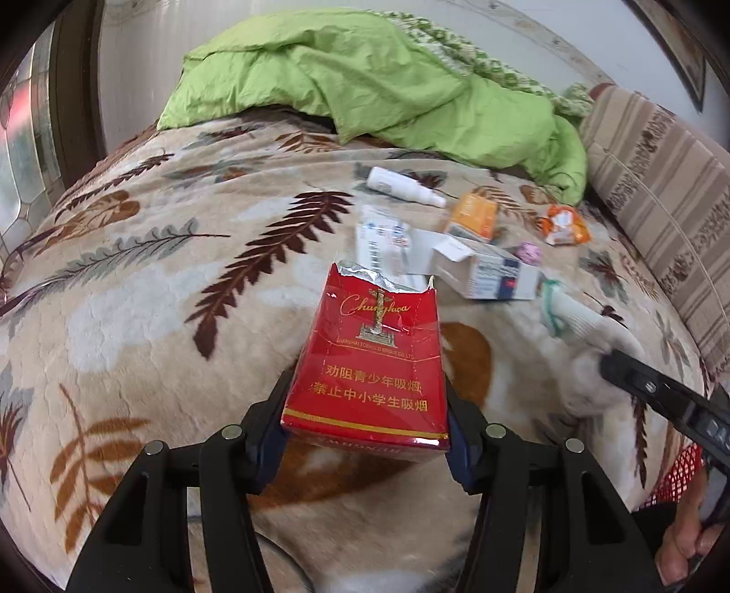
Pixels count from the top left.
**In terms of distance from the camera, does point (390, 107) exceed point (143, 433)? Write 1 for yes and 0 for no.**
1

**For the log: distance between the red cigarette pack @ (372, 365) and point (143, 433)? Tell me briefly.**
Around 0.13 meters, point to point.

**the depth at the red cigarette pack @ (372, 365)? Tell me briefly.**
Around 0.10 meters.

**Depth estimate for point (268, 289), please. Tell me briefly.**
0.19 meters, roughly.

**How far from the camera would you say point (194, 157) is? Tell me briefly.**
Approximately 0.34 meters.

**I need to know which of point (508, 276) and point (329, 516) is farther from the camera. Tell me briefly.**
point (508, 276)

